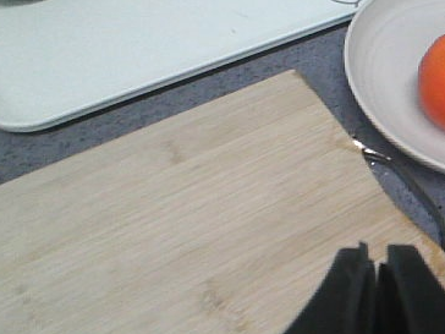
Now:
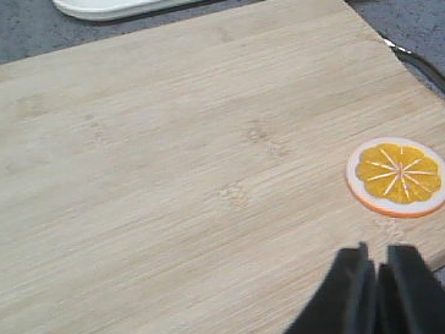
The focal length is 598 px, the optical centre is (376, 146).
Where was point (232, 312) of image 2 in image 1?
out of view
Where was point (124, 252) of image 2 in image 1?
out of view
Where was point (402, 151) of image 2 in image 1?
hidden
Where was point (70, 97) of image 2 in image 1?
out of view
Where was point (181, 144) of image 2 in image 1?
[125, 324]
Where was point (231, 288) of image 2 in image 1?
out of view
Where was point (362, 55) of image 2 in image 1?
[332, 171]
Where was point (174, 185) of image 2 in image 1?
out of view
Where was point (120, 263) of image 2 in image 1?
out of view
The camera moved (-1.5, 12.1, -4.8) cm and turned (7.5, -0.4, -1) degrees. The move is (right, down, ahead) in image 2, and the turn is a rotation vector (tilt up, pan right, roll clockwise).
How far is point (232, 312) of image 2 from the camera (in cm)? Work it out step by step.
Same point in image 1: out of view, so can't triangulate
Depth by eye ~ 26.1 cm
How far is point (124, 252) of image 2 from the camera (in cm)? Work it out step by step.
Same point in image 1: out of view, so can't triangulate
Depth by eye ~ 27.7 cm
